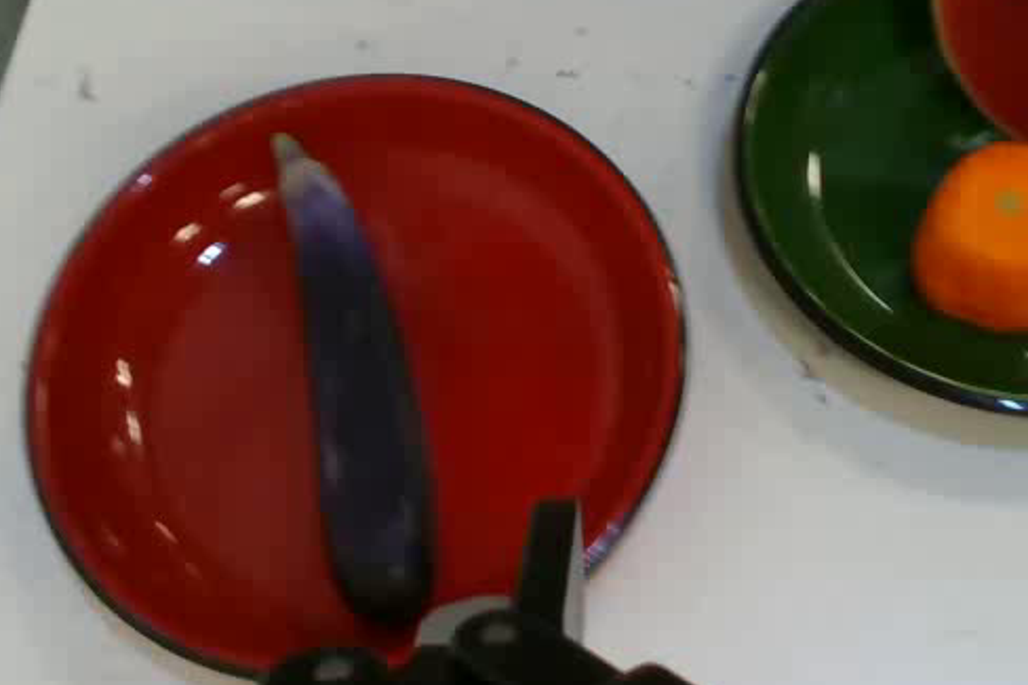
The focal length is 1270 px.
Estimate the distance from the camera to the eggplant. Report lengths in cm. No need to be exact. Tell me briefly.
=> 46cm.
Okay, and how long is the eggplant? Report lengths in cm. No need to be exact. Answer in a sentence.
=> I'd say 17cm.
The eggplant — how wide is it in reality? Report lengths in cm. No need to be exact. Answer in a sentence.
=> I'd estimate 4cm.
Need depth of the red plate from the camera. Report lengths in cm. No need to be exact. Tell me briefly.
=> Close to 51cm.
